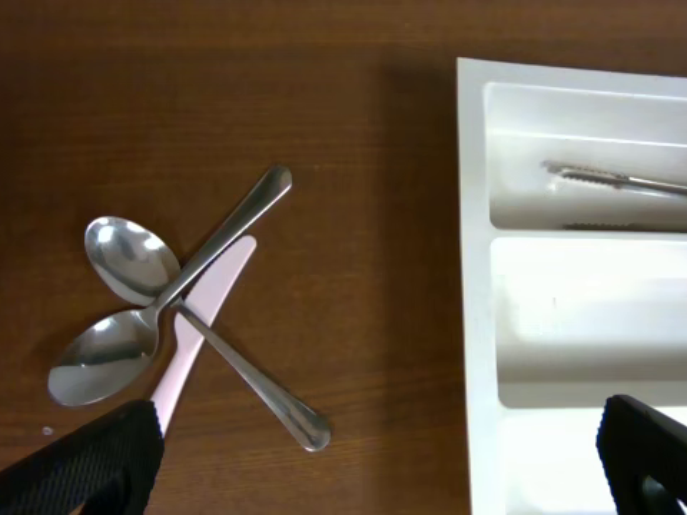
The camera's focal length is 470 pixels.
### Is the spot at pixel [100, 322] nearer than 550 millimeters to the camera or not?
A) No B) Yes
B) Yes

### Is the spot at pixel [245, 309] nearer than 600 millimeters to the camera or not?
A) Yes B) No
A) Yes

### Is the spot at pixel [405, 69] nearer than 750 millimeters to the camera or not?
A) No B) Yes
B) Yes

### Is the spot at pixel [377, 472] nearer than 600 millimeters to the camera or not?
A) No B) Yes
B) Yes

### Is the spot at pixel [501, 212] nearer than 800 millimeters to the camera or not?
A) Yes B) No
A) Yes

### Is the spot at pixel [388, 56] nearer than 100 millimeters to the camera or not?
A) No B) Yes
A) No

